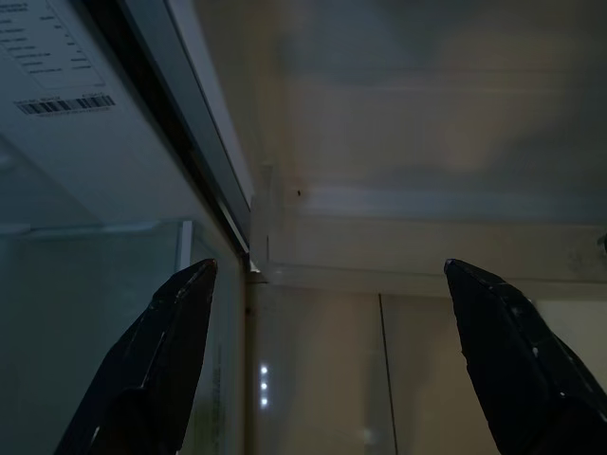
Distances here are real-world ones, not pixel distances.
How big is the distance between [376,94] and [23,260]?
1.411 feet

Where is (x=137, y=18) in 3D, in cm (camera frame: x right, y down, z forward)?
(-9.7, -12.2, 21.8)

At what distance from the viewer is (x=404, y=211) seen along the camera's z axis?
416 millimetres

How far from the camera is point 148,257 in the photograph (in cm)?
43.7

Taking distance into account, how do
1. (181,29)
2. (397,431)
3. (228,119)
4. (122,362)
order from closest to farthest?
(122,362) < (181,29) < (228,119) < (397,431)

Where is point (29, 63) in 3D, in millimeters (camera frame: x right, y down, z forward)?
(-175, -104, 238)

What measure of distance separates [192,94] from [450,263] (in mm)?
207

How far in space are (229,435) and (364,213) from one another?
0.392 meters

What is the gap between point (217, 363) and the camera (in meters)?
0.524

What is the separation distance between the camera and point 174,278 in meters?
0.092

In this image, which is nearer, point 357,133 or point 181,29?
point 181,29

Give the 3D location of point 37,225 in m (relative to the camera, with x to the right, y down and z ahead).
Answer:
(-0.308, -0.003, 0.432)

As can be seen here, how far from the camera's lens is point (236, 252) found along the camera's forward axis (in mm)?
609

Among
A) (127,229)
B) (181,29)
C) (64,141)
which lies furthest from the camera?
(127,229)

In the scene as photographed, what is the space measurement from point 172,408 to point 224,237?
17.68 inches

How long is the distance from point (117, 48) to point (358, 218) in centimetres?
27.1

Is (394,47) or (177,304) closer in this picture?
(177,304)

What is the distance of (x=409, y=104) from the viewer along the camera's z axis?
0.301 m

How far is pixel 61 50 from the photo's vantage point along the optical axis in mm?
233

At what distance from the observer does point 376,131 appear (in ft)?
1.089

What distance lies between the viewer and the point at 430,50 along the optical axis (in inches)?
9.95

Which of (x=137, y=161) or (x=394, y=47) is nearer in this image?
(x=394, y=47)

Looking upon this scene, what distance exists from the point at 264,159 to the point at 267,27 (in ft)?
0.393
